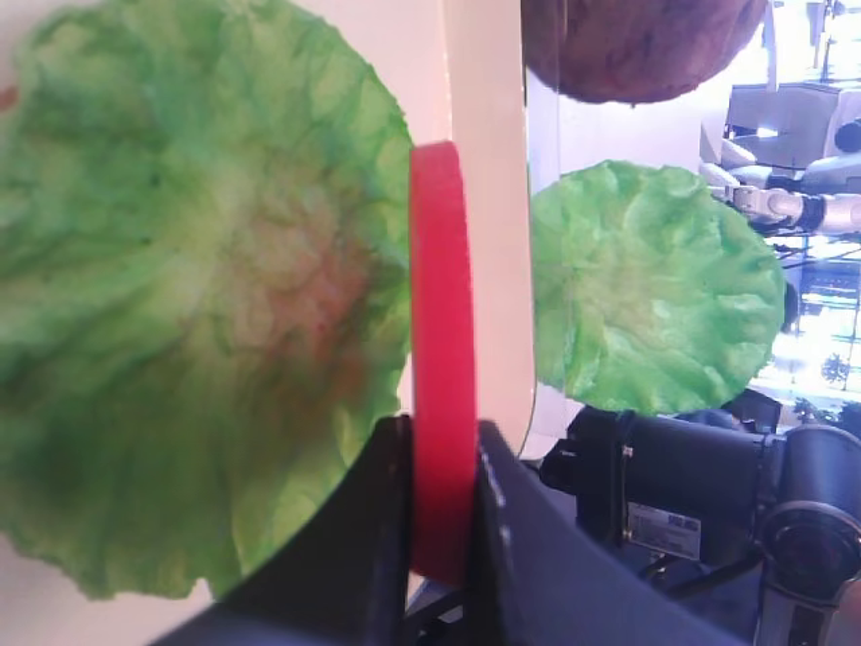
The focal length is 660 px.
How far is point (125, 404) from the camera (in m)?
0.111
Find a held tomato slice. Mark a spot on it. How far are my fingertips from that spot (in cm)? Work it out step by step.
Where the fingertips would meet: pixel (437, 445), depth ≈ 12.1 cm
Held tomato slice: pixel (441, 364), depth ≈ 9.5 cm
Ahead = object depth - fingertip depth = 9.5 - 12.1 = -2.6 cm
Right of the fingertips ≈ 0.0 cm
Down from the fingertips ≈ -1.8 cm
Straight-line distance = √(ahead² + right² + down²) = √((-2.6)² + 0.0² + (-1.8)²) = 3.2 cm
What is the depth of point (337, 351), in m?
0.156
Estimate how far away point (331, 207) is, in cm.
15.0
